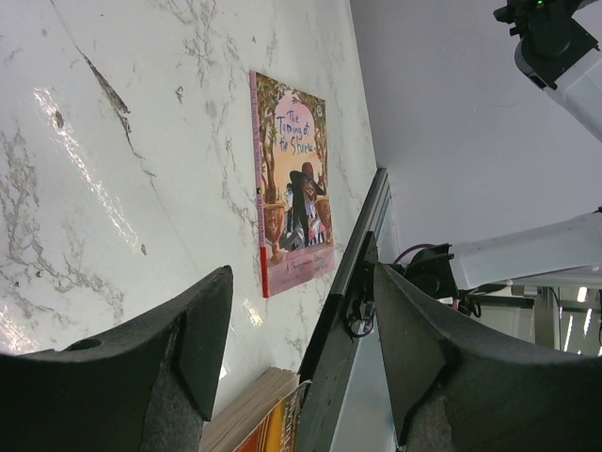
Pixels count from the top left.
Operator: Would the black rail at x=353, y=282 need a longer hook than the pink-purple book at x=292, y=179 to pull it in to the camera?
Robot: Yes.
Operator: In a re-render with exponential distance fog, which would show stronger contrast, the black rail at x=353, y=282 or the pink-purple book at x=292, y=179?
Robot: The pink-purple book.
